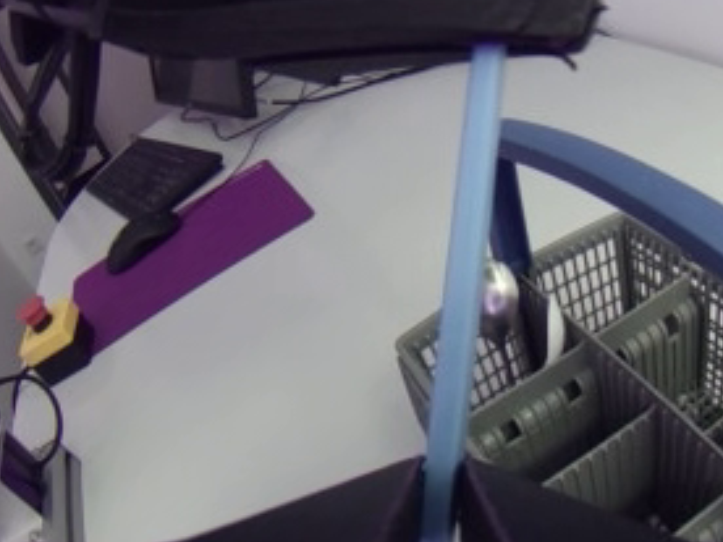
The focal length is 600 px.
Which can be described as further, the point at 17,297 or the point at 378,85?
the point at 17,297

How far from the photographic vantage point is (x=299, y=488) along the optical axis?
0.394 m

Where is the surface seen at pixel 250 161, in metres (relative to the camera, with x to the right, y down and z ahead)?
(-0.177, -0.173, 0.916)

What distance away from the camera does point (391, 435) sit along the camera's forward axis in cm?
40.0

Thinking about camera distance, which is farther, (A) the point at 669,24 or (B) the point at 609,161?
(A) the point at 669,24

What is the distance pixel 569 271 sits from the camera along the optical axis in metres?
0.319

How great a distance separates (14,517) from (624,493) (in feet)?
1.452

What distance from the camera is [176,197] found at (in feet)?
2.913

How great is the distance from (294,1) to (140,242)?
2.444 feet

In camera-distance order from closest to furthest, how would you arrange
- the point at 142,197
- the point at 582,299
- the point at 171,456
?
the point at 582,299
the point at 171,456
the point at 142,197

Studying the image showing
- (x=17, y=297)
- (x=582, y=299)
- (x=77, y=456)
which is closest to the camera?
(x=582, y=299)

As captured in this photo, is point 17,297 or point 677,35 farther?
point 17,297

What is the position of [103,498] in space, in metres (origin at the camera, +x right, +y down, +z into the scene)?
(-0.231, 0.191, 0.459)

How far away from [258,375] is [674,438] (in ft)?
1.208

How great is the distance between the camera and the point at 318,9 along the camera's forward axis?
0.300ft

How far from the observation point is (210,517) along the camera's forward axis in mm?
402

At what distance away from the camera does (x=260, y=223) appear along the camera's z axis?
722 millimetres

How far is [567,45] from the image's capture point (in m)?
0.082

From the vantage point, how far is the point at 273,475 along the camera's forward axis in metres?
0.412

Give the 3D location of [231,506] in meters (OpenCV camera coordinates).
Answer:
(-0.098, 0.168, 0.402)

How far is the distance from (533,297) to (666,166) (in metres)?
0.342

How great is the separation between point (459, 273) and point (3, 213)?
3.045 m

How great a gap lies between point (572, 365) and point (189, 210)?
0.699 m
